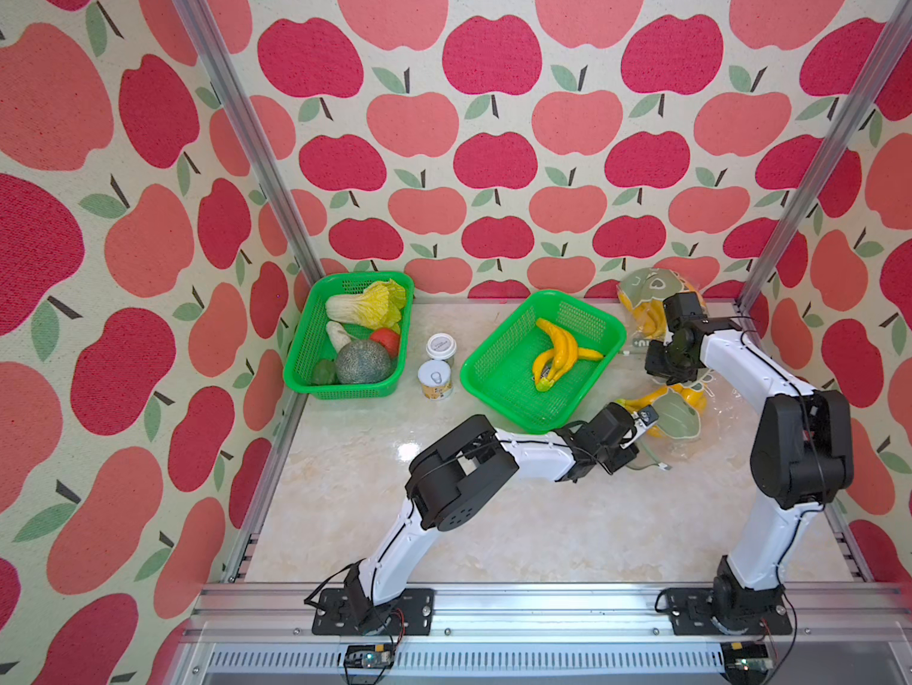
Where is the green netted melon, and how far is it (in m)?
(362, 361), 0.960 m
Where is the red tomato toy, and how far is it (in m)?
(384, 336), 1.066 m
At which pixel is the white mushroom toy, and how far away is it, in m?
(338, 337), 1.100 m
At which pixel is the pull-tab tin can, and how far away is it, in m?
(435, 376), 1.008 m
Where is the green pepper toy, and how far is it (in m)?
(325, 372), 1.015 m
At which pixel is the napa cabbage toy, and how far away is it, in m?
(380, 305), 1.086 m
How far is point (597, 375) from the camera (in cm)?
96.4
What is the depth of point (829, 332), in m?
0.94
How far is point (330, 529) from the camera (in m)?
0.84
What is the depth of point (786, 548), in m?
0.59
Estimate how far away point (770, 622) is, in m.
0.74
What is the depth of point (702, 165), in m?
0.98
